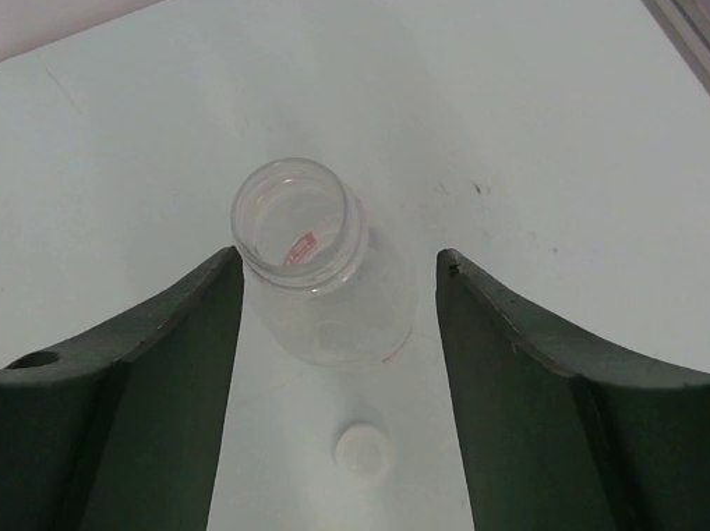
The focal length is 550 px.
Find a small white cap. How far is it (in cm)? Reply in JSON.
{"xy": [366, 453], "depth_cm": 30.7}
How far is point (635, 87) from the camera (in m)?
0.37
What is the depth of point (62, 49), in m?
0.42
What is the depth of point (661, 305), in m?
0.32
